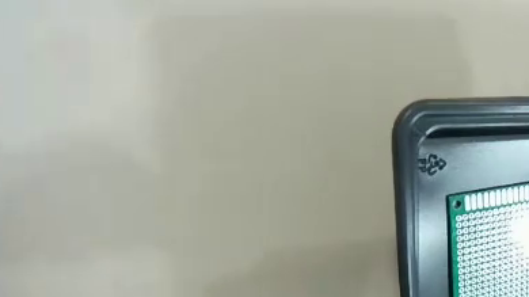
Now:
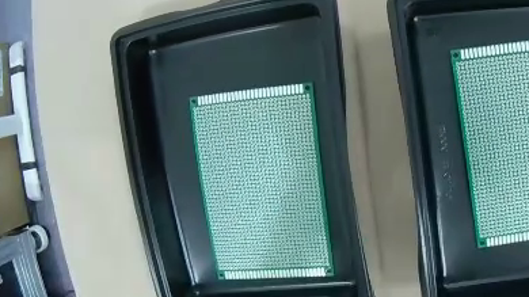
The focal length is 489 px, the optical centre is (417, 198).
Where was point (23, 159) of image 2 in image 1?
out of view
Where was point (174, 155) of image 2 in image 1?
out of view
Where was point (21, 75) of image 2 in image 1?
out of view
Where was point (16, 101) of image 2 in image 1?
out of view
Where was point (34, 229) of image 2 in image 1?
out of view
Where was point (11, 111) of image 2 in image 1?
out of view
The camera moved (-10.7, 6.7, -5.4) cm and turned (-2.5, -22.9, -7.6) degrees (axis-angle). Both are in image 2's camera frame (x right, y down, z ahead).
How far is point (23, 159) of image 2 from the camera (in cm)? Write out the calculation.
In image 1: out of view, so can't triangulate
Depth ≈ 114.7 cm
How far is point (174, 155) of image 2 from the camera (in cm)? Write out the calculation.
In image 1: out of view, so can't triangulate
Depth ≈ 28.3 cm
